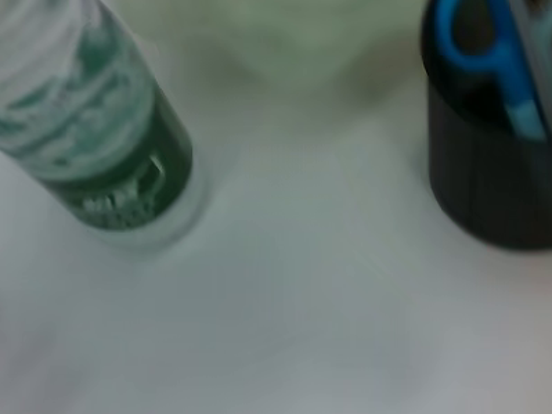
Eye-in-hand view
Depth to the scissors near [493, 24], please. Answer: 11.1 in.
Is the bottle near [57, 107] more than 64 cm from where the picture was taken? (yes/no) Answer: No.
